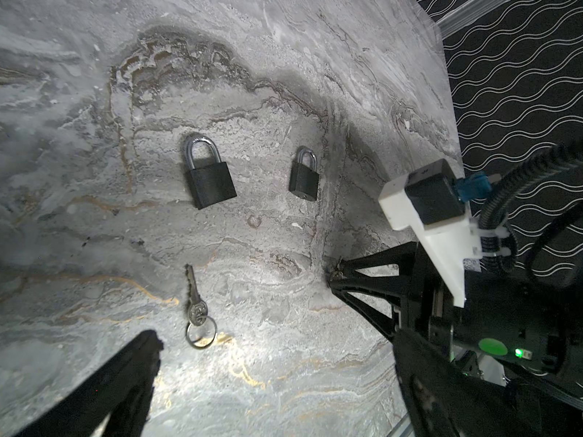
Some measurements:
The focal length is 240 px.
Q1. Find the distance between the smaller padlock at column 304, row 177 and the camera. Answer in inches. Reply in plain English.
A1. The camera is 9.7 inches from the smaller padlock at column 304, row 177.

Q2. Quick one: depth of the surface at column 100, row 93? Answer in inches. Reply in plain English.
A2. Somewhere near 5.8 inches.

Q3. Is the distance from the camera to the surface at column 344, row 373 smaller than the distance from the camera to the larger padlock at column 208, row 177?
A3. no

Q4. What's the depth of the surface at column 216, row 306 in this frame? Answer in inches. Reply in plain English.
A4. Roughly 7.4 inches from the viewpoint.

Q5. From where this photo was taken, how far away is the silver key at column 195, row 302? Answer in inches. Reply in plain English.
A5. Looks like 6.8 inches.

